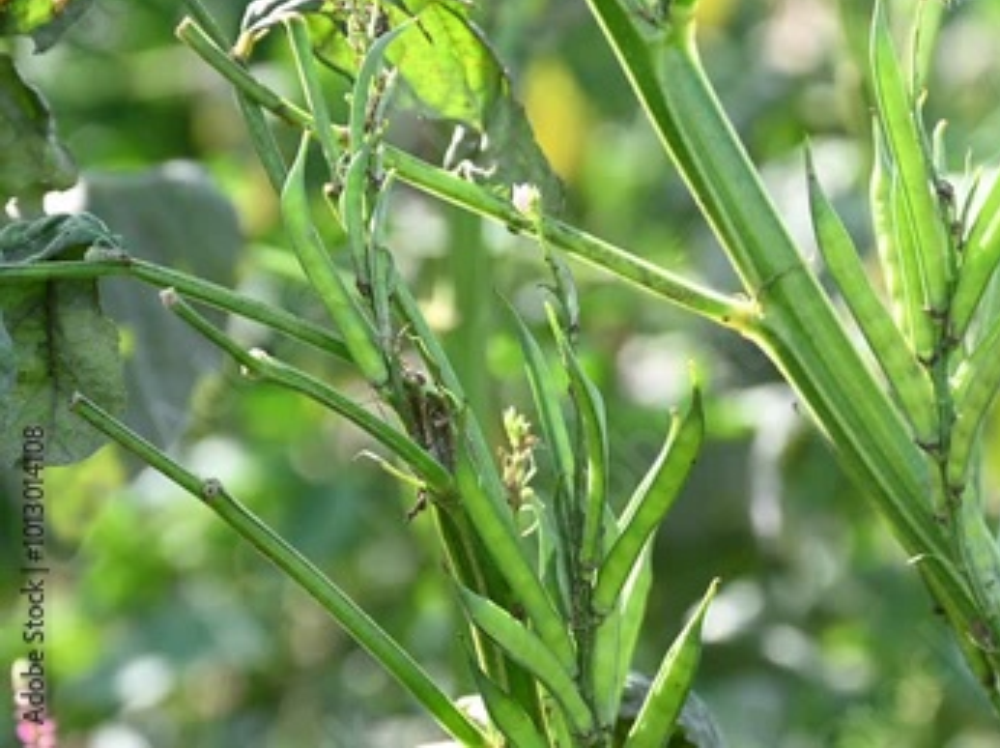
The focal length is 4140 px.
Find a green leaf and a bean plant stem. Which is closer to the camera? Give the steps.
Green leaf: pixel (421, 62), depth: about 79.4 cm
Bean plant stem: pixel (294, 572), depth: about 70.9 cm
Comparison: 70.9 < 79.4
Closer to the camera: bean plant stem
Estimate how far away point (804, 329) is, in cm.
75.7
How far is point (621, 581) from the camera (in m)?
0.713
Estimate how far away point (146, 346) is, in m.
0.946
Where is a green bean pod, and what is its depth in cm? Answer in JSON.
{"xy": [914, 189], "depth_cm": 74.3}
